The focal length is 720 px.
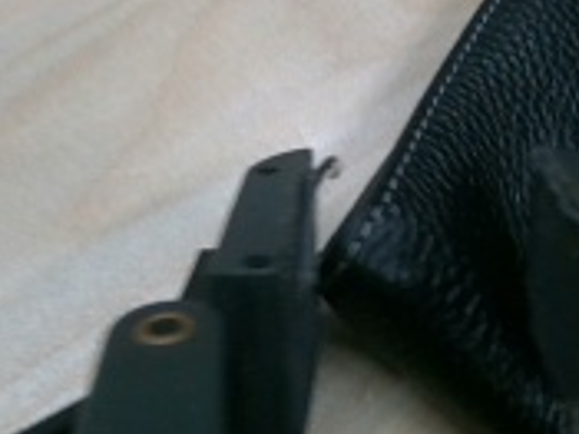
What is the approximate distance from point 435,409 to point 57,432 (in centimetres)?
6.0

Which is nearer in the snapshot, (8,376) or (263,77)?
(8,376)

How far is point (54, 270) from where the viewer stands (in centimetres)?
11.2

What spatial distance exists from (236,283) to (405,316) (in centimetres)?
3.9

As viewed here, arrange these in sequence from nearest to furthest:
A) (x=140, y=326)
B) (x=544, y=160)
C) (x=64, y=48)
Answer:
(x=140, y=326)
(x=544, y=160)
(x=64, y=48)

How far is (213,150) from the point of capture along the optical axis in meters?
0.124

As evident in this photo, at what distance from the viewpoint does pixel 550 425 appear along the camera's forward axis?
0.318ft

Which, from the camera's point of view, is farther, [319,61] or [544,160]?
[319,61]

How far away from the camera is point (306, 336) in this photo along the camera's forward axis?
78 millimetres

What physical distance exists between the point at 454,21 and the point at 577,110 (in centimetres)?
4.2

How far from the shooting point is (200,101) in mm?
128

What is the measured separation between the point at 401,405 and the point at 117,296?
0.046 metres

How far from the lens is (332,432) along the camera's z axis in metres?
0.108

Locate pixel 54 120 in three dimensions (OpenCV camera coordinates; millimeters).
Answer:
(-38, -16, 122)

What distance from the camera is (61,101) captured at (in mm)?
124

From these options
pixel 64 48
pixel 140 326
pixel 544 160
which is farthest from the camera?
pixel 64 48

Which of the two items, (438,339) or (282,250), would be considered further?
(438,339)

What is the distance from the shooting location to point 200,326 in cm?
7.0

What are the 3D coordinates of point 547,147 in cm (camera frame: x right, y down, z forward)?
(3.6, -1.0, 9.6)

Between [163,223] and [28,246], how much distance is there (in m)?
0.020

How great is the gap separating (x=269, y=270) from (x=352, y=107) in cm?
6.6

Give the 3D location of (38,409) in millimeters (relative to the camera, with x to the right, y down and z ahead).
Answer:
(-34, 26, 104)

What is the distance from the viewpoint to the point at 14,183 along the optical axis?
0.117m
